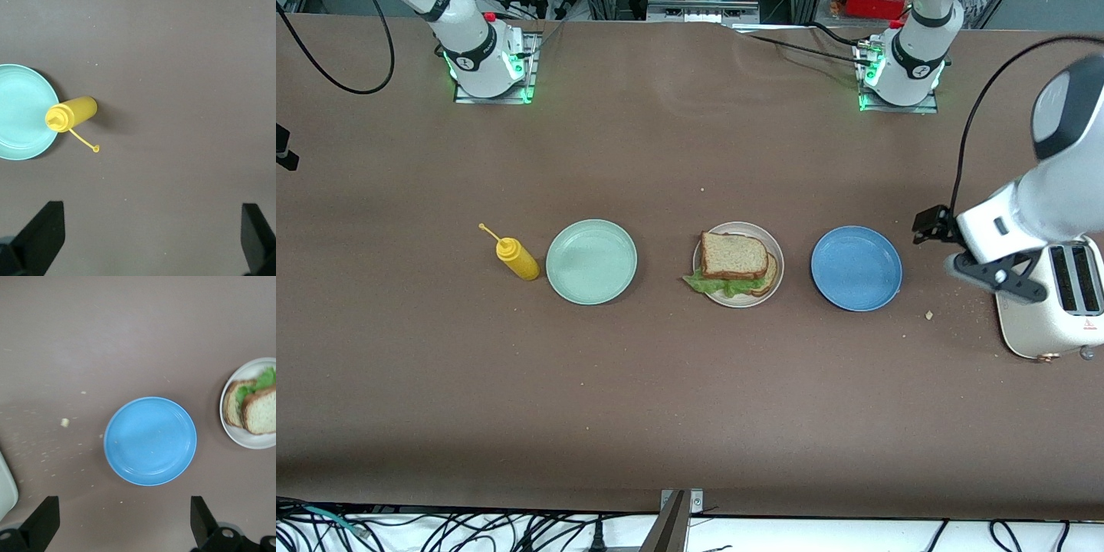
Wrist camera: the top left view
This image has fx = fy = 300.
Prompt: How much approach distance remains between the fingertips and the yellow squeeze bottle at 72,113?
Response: 13.1 inches

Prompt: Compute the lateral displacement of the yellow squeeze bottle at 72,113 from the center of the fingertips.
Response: 6.1 inches left

